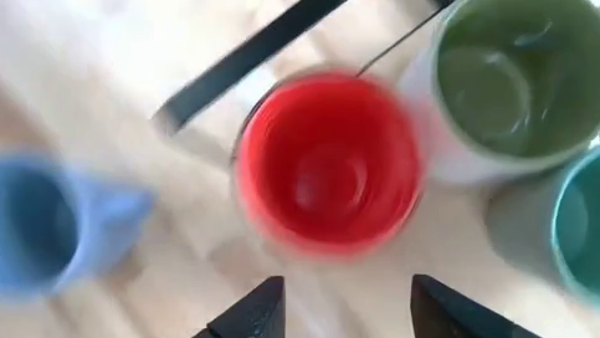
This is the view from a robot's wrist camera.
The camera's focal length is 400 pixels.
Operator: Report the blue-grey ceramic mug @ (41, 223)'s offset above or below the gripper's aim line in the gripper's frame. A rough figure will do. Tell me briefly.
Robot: You'd move 5 cm down.
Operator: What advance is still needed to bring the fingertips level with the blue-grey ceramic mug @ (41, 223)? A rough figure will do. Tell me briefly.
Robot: I'd say 19 cm.
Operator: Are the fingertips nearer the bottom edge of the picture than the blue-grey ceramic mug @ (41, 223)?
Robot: Yes.
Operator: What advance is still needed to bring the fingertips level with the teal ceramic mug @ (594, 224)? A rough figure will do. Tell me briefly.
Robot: I'd say 16 cm.
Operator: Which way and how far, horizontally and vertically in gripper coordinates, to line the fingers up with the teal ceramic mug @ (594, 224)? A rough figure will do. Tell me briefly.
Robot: You'd move 18 cm to the right and 4 cm down.
